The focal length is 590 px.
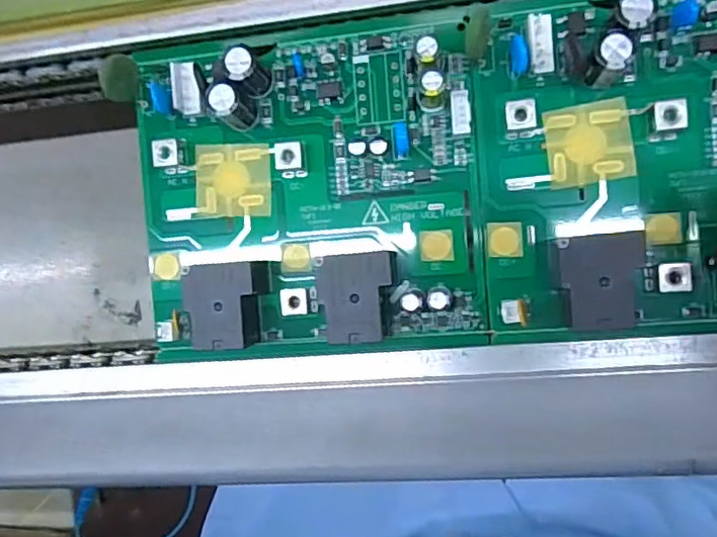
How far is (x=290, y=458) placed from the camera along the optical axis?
21.7 cm

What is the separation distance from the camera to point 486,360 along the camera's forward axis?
0.211 meters

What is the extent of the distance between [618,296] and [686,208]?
44mm

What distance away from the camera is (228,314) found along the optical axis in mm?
210

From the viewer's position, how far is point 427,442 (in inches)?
8.37

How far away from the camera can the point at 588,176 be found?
8.33 inches

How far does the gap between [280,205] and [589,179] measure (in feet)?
0.373

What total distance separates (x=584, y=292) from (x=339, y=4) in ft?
0.442

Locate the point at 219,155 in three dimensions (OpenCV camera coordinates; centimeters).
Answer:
(-5.4, -4.4, 23.1)

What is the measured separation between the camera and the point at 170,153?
0.739 ft

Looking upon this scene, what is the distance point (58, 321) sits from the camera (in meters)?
0.352

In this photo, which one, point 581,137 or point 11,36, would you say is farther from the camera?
point 11,36

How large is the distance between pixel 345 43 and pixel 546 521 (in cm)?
23.8

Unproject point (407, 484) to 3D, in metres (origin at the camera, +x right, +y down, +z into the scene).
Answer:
(0.025, 0.111, 0.299)

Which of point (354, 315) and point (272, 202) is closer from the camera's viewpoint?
point (354, 315)

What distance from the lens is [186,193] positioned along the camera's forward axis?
0.235 meters

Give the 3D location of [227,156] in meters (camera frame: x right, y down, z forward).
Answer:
(-0.051, -0.044, 0.231)

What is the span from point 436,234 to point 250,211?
0.072 meters

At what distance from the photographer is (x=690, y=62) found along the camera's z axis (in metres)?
0.206

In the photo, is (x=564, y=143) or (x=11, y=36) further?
(x=11, y=36)

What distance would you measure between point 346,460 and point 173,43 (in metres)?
0.175
